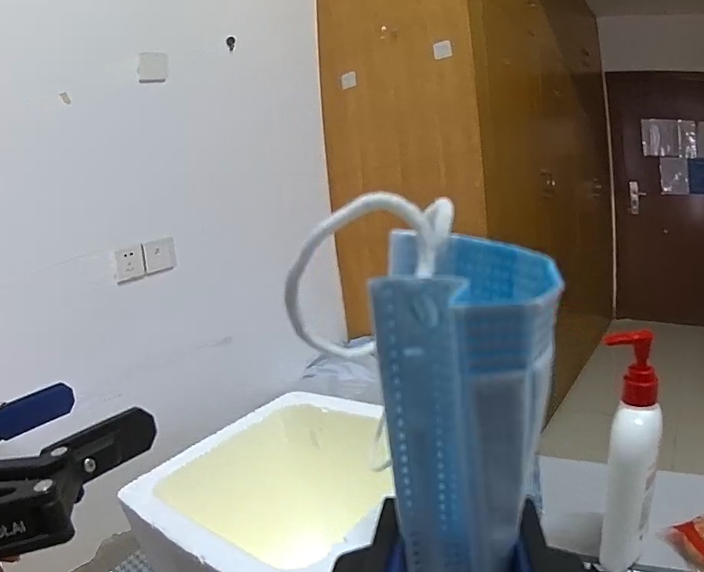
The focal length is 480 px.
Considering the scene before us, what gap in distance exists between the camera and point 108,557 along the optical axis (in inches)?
38.71

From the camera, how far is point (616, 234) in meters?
3.30

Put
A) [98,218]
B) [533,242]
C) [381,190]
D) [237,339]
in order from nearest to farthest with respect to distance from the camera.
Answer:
1. [98,218]
2. [237,339]
3. [381,190]
4. [533,242]

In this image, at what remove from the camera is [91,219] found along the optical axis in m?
1.04

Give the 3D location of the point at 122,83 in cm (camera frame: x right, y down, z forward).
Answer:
(-62.5, -55.8, 107.7)

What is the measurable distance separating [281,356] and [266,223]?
0.43 meters

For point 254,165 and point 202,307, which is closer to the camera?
point 202,307

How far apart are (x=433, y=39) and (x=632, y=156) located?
255.8cm

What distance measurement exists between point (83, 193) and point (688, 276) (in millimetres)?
3720

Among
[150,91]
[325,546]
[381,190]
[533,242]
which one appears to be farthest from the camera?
[533,242]

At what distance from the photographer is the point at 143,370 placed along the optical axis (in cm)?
115.3

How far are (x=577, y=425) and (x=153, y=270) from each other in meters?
1.83

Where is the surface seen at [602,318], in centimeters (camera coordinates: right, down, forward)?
(173.6, 17.7, 300.4)

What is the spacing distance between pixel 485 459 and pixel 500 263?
0.04m

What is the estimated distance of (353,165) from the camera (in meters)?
1.63

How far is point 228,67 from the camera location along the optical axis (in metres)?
1.34

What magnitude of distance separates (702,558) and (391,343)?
1.235 ft

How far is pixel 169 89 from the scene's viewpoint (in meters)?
1.19

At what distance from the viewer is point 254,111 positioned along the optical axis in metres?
1.43

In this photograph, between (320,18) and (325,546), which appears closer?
(325,546)

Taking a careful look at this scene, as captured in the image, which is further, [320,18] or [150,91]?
[320,18]

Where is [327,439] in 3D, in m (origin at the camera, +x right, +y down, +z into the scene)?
(-0.020, 0.113, 0.344)

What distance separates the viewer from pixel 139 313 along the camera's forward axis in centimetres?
115.0
